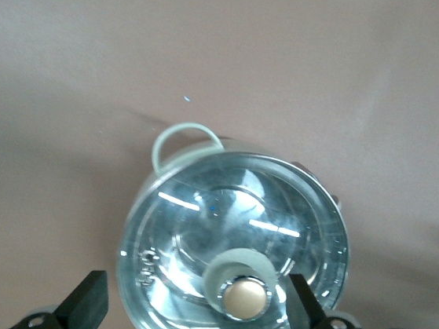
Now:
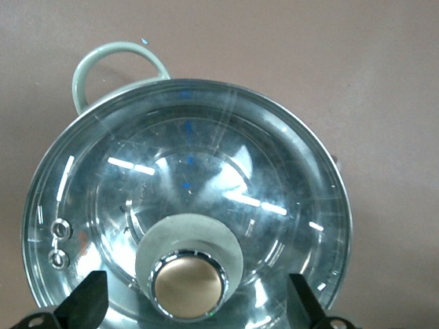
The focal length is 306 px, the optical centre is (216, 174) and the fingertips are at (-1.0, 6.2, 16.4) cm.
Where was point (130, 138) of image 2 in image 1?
[187, 185]
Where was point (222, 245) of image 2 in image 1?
[263, 269]
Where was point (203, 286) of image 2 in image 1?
[255, 298]
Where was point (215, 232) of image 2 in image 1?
[258, 260]
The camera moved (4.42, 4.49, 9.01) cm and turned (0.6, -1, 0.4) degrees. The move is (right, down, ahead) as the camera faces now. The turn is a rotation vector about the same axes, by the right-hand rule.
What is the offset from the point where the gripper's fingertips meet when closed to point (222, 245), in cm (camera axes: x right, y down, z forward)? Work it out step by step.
Match in image 1: (263, 269)
Lens distortion: small
With the camera's turn undone = (263, 269) rotated by (-0.6, 1, -0.4) degrees = (269, 272)
Parallax in x = 269 - 222 = 47 px
Pixels from centre = 269 - 216 = 53 px
Depth = (focal length * move right - pixels from centre * move ahead) / parallax = (306 * 4.42 - 53 * 9.01) / 47 = (1352.52 - 477.53) / 47 = 874.99 / 47 = 18.6 cm
Right of the camera = (x - centre x) * depth / focal length = (222 - 216) * 18.6 / 306 = 0.4 cm
Down from the camera = (y - centre y) * depth / focal length = (245 - 174) * 18.6 / 306 = 4.3 cm
Offset = (right, down, depth) - fingertips = (0.4, 4.3, 18.6) - (-1.0, 6.2, 16.4) = (1.4, -1.9, 2.2) cm
Is that point where the fingertips would close? no
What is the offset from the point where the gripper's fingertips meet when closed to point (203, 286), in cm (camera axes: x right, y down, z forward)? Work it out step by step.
Match in image 1: (255, 298)
Lens distortion: small
With the camera's turn undone = (255, 298) rotated by (-0.6, 1, -0.4) degrees = (262, 302)
Parallax in x = 262 - 203 = 59 px
Pixels from centre = 262 - 216 = 46 px
Depth = (focal length * move right - pixels from centre * move ahead) / parallax = (306 * 4.42 - 46 * 9.01) / 59 = (1352.52 - 414.46) / 59 = 938.06 / 59 = 15.9 cm
Right of the camera = (x - centre x) * depth / focal length = (203 - 216) * 15.9 / 306 = -0.7 cm
Down from the camera = (y - centre y) * depth / focal length = (286 - 174) * 15.9 / 306 = 5.8 cm
Offset = (right, down, depth) - fingertips = (-0.7, 5.8, 15.9) - (-1.0, 6.2, 16.4) = (0.3, -0.4, -0.5) cm
Is that point where the fingertips would close? yes
